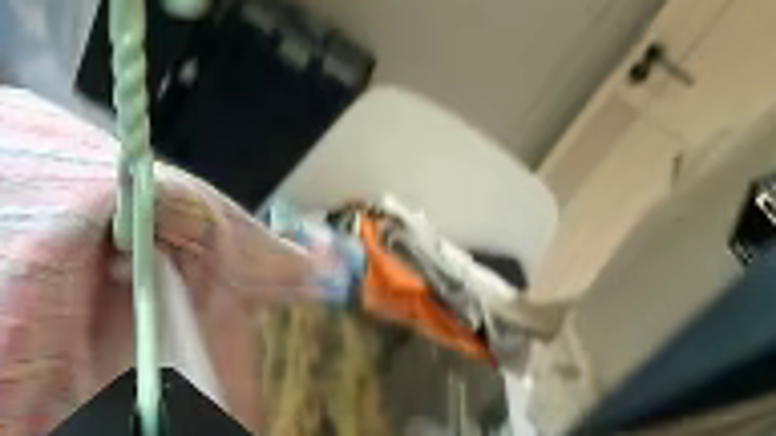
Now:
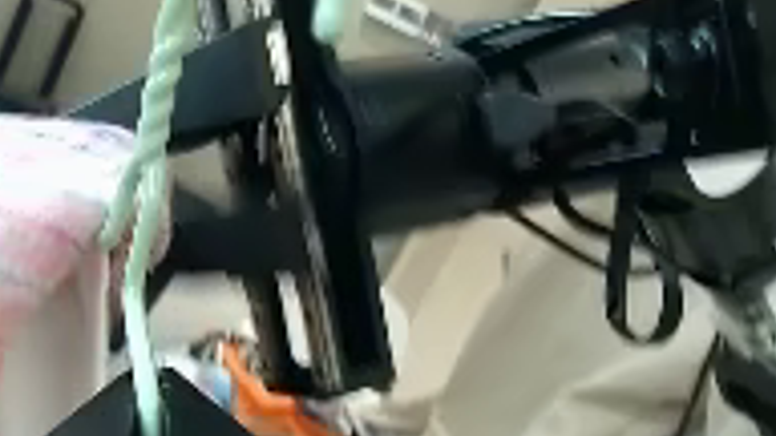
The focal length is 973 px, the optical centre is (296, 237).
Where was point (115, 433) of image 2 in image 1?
on the gripper
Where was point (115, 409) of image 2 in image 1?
on the gripper
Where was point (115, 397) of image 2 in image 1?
on the gripper
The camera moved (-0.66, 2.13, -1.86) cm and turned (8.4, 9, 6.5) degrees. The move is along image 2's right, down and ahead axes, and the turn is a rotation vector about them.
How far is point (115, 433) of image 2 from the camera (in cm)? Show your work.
In image 1: it moves with the camera, so can't triangulate
Estimated depth ≈ 13.0 cm
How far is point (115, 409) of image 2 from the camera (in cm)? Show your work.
In image 1: it moves with the camera, so can't triangulate
Estimated depth ≈ 13.7 cm
